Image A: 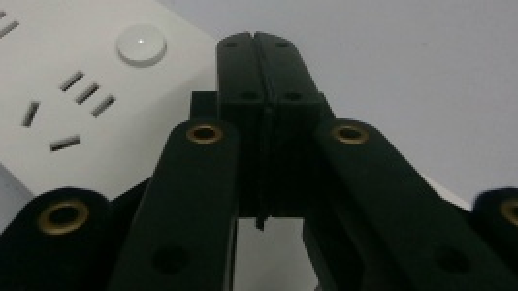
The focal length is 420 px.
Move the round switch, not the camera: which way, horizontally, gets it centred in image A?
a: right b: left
a
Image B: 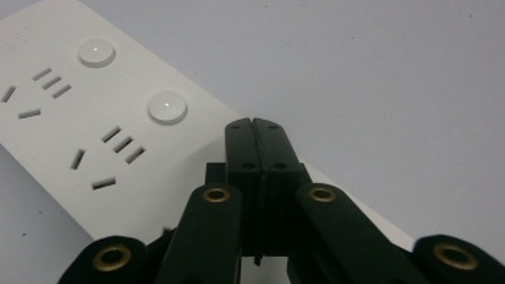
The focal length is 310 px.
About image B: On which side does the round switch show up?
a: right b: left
b
